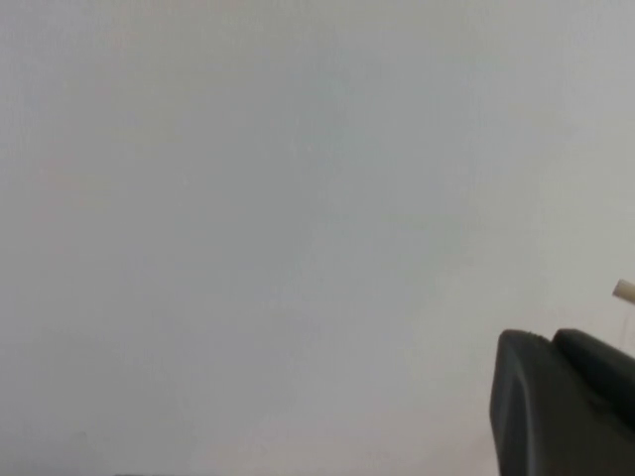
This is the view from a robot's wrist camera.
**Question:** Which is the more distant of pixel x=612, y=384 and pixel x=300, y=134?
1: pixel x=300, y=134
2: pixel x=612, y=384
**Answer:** 1

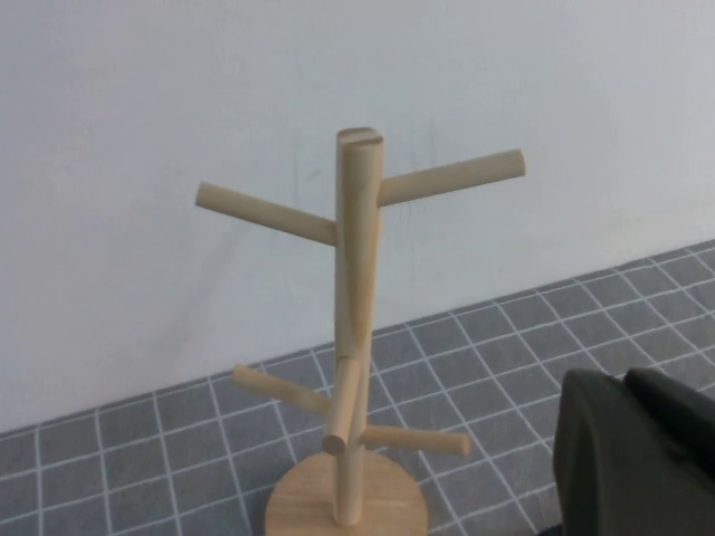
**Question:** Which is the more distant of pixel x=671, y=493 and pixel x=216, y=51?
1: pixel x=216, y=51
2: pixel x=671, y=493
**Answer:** 1

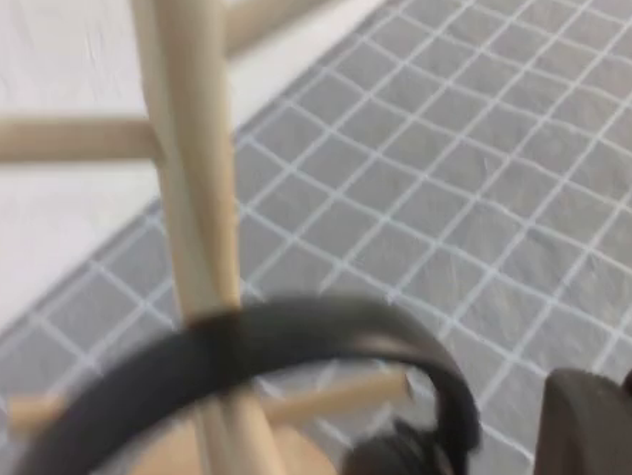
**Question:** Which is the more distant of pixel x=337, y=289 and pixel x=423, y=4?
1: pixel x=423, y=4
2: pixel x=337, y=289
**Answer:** 1

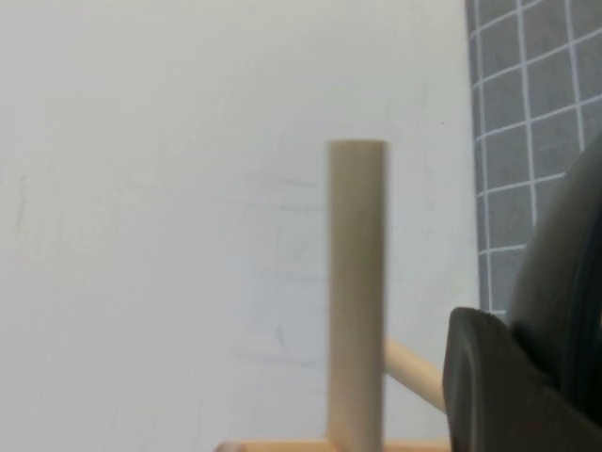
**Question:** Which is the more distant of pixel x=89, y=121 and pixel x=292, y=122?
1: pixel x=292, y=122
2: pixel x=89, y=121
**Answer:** 1

